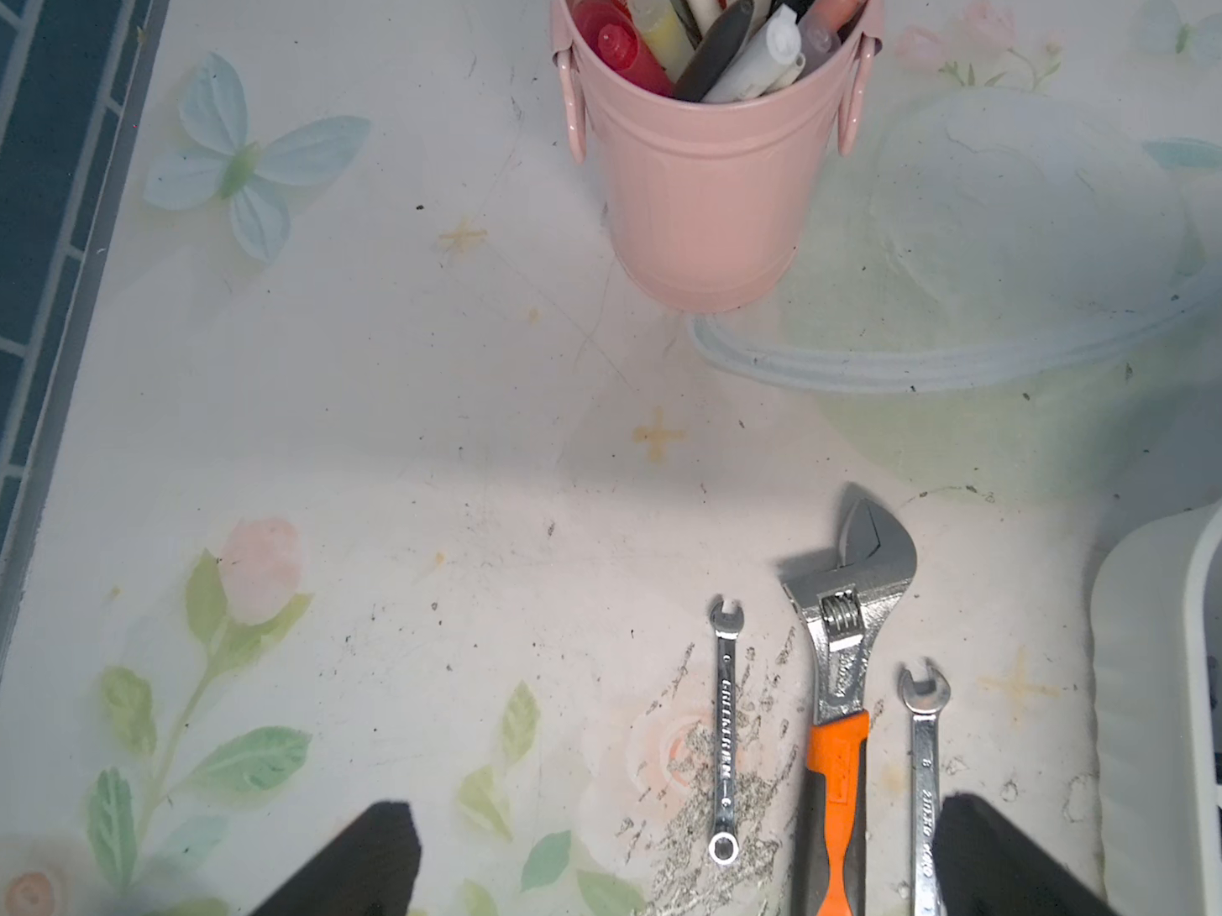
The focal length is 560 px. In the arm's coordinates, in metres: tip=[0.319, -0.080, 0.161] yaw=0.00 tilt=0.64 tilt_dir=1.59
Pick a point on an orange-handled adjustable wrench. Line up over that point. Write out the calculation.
Orange-handled adjustable wrench: pixel (836, 732)
Where the gripper would land: (677, 670)
Gap right in the image ≈ 0.065 m
Gap up in the image ≈ -0.021 m
Image right, in the arm's axes = (cos(yaw), sin(yaw)) = (cos(0.00), sin(0.00)) = (1.000, 0.000)
Image up, in the arm's axes = (-sin(yaw), cos(yaw)) = (0.000, 1.000)
Move = gap right × image right + gap up × image up = 0.065 × (1.000, 0.000) + (-0.021) × (0.000, 1.000) = (0.065, -0.021) m
Target = tip + move = (0.319, -0.080) + (0.065, -0.021) = (0.384, -0.101) m
Distance to move = √(0.065² + (-0.021)²) = 0.068 m
Lined up already (within 0.02 m)? 0.068 ≥ 0.02, so no
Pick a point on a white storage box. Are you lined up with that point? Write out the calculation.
White storage box: pixel (1150, 644)
Where the gripper would land: (677, 670)
Gap right in the image ≈ 0.166 m
Gap up in the image ≈ 0.015 m
Image right, in the arm's axes = (cos(yaw), sin(yaw)) = (cos(0.00), sin(0.00)) = (1.000, 0.000)
Image up, in the arm's axes = (-sin(yaw), cos(yaw)) = (0.000, 1.000)
Move = gap right × image right + gap up × image up = 0.166 × (1.000, 0.000) + 0.015 × (0.000, 1.000) = (0.166, 0.015) m
Target = tip + move = (0.319, -0.080) + (0.166, 0.015) = (0.485, -0.065) m
Distance to move = √(0.166² + 0.015²) = 0.167 m
Lined up (within 0.02 m)? 0.167 ≥ 0.02, so no
